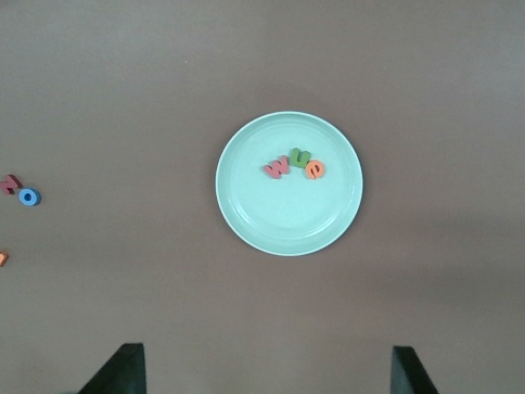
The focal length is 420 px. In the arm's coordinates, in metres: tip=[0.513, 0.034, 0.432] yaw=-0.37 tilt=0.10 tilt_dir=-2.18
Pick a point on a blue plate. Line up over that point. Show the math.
Blue plate: pixel (293, 214)
Where the gripper would land: (296, 180)
Gap right in the image ≈ -0.005 m
Gap up in the image ≈ -0.049 m
Image right, in the arm's axes = (cos(yaw), sin(yaw)) = (cos(-0.37), sin(-0.37)) = (0.932, -0.362)
Image up, in the arm's axes = (-sin(yaw), cos(yaw)) = (0.362, 0.932)
Move = gap right * image right + gap up * image up = -0.005 * (0.932, -0.362) + (-0.049) * (0.362, 0.932) = (-0.022, -0.044) m
New position = tip + move = (0.513, 0.034) + (-0.022, -0.044) = (0.491, -0.010) m
Length of the move = sqrt((-0.022)^2 + (-0.044)^2) = 0.049 m
Lined up to begin with (within 0.02 m)? 0.049 >= 0.02, so no
